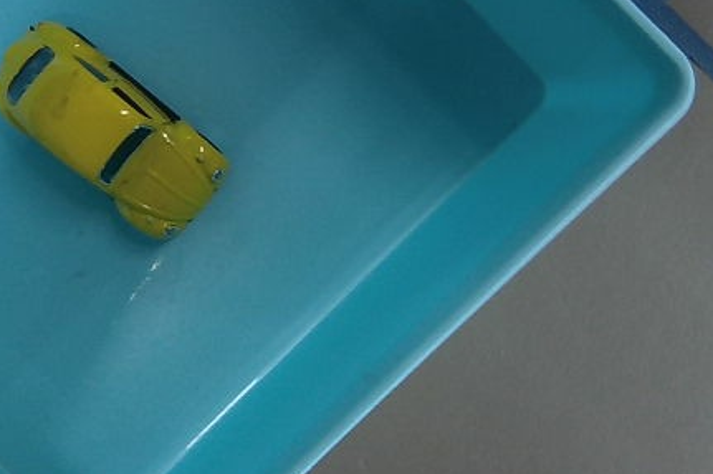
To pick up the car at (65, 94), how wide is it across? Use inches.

About 1.8 in.

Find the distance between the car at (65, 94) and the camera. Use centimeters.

The depth is 30.8 cm.

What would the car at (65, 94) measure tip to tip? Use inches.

Around 4.2 in long.

